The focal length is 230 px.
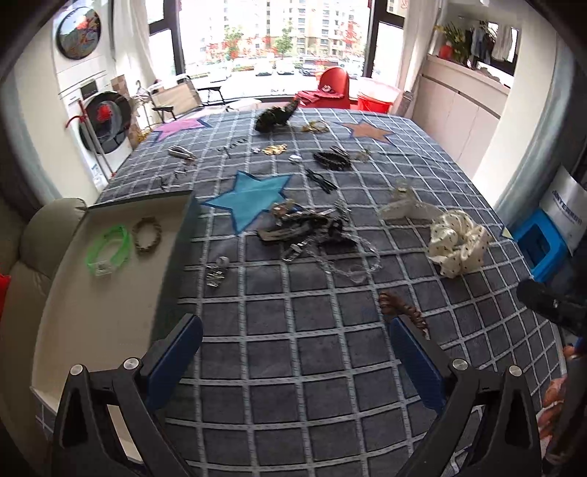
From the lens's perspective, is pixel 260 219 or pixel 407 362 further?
pixel 260 219

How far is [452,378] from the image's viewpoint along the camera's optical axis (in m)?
0.057

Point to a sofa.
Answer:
(40,228)

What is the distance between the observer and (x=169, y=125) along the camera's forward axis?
501 millimetres

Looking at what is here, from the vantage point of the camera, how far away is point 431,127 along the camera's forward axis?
150.5cm

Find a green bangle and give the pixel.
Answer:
[109, 250]

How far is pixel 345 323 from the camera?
7.60 inches

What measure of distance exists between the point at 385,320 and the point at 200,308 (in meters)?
0.175

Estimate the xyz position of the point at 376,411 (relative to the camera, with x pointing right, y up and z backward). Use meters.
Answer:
(0.066, -0.131, -0.144)

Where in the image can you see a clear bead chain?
[359, 278]

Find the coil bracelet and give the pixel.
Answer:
(403, 306)

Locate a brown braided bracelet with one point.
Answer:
[147, 235]

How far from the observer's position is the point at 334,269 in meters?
0.227

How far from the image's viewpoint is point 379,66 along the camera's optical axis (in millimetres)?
1480

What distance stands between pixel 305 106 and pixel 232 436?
1.784 meters

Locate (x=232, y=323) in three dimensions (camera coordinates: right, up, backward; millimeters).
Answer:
(-57, -64, -191)

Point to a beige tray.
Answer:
(66, 315)

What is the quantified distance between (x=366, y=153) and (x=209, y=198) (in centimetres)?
28.5

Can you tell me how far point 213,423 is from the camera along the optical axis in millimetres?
135

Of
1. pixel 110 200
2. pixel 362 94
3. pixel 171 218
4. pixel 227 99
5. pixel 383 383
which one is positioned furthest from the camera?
pixel 227 99

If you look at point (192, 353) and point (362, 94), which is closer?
point (192, 353)

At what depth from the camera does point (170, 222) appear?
25.7 centimetres

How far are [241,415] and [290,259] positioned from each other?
157mm
